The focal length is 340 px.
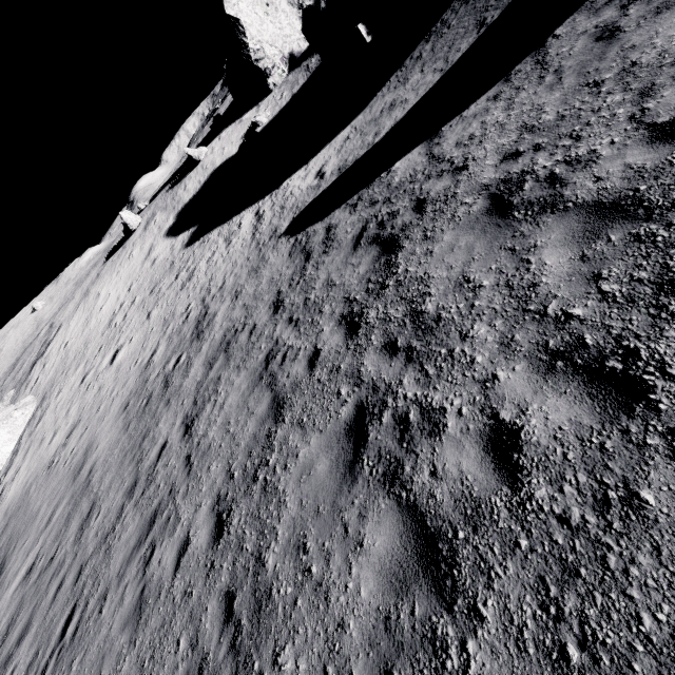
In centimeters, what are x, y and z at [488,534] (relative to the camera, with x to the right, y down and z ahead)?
(126, 163, 280)

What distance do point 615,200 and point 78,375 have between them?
2678cm

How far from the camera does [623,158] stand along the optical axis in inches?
163

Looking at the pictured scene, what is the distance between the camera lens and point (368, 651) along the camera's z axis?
2.94 metres

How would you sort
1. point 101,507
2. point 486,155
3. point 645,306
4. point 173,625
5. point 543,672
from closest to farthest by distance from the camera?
point 543,672, point 645,306, point 173,625, point 486,155, point 101,507

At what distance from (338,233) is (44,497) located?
52.4 feet

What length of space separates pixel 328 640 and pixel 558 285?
434cm

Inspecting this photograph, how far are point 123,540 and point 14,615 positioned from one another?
562 cm

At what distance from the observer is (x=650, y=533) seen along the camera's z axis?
85.0 inches

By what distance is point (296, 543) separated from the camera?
13.8 ft

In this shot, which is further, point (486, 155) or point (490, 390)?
point (486, 155)

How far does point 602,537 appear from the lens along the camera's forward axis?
231 centimetres

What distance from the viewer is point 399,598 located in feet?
9.85

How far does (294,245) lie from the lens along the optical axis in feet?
40.9

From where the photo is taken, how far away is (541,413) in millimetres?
3066

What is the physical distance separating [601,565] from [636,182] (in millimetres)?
3948

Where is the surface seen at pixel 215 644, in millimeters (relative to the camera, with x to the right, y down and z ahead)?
(-1527, 3854, 4230)

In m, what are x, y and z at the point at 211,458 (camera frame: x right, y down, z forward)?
(-2.70, 2.59, 7.23)

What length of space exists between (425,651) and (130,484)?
9.57 metres

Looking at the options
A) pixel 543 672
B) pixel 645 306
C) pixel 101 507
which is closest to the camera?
pixel 543 672

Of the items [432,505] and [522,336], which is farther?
[522,336]

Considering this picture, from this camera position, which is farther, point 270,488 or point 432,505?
point 270,488

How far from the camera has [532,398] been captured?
10.5ft
